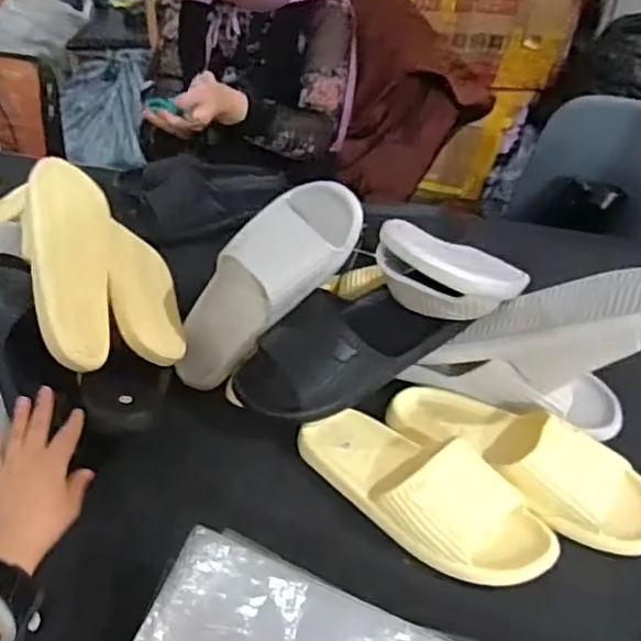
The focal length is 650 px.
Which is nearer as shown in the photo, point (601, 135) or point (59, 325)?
point (59, 325)

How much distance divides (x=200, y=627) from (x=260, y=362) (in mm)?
296

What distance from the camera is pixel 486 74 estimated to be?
2.360 metres

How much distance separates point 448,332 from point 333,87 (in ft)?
2.368

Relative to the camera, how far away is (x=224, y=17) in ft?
4.368

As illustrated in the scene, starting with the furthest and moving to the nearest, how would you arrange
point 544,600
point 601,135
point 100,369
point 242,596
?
point 601,135
point 100,369
point 544,600
point 242,596

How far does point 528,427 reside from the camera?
0.677 metres

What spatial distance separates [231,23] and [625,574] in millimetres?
1163

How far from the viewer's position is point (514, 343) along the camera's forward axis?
0.689 meters

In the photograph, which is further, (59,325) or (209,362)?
(209,362)

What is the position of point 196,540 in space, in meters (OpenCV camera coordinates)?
(-0.105, 0.185, 0.511)

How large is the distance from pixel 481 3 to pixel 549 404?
1912 millimetres

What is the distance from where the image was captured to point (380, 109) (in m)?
1.561

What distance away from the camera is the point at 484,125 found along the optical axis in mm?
2281

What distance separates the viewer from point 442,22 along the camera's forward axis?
7.803ft

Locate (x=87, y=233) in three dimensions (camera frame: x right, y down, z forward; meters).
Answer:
(-0.260, -0.093, 0.706)

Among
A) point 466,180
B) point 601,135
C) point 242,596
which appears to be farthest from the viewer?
point 466,180

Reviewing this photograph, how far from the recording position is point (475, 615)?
0.561 meters

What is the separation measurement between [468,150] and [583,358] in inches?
68.00

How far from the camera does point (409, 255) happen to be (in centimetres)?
62.4

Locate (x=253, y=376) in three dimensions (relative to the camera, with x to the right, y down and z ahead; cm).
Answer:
(-7.5, 6.2, 68.4)

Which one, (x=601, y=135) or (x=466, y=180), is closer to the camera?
(x=601, y=135)

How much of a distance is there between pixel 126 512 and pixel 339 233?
348mm
